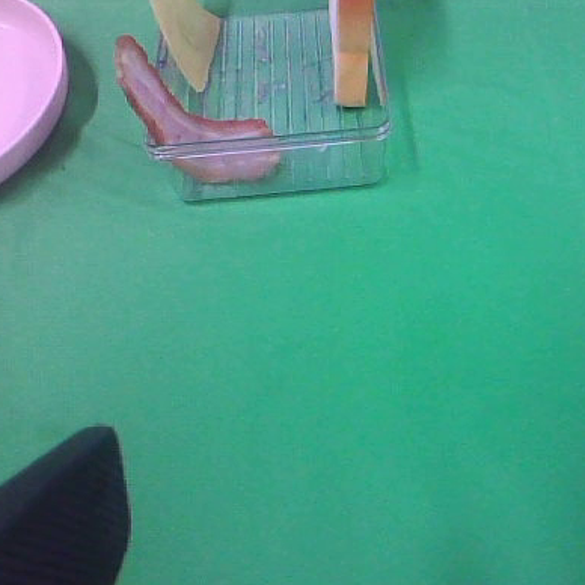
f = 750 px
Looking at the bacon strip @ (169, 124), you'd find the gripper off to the right in this shot.
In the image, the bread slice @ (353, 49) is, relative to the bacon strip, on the right.
